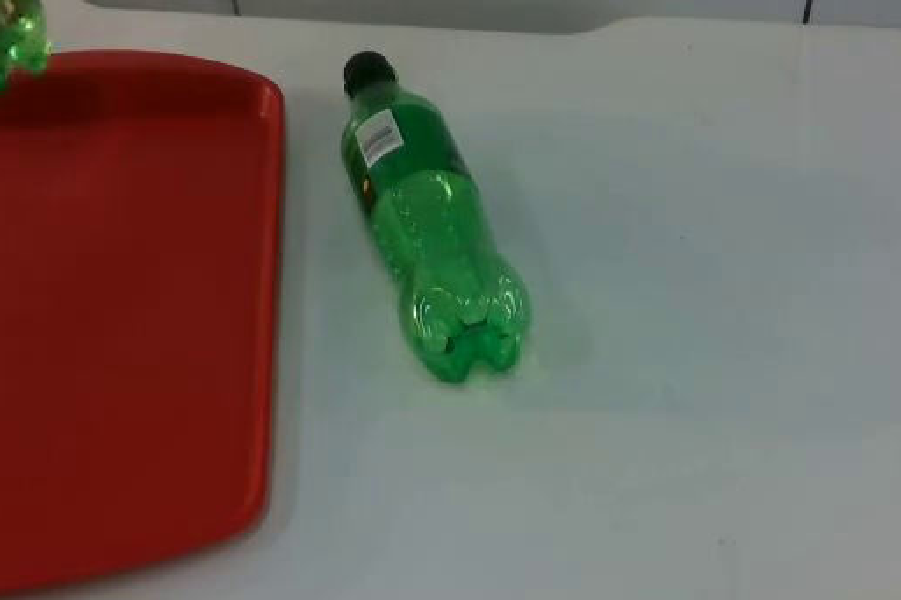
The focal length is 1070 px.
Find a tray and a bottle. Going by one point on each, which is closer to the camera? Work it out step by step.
Tray: pixel (95, 207), depth ≈ 61.3 cm
Bottle: pixel (462, 297), depth ≈ 48.6 cm
Comparison: 48.6 < 61.3
Answer: bottle
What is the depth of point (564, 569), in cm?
44.7
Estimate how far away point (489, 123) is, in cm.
65.5
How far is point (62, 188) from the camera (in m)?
0.63
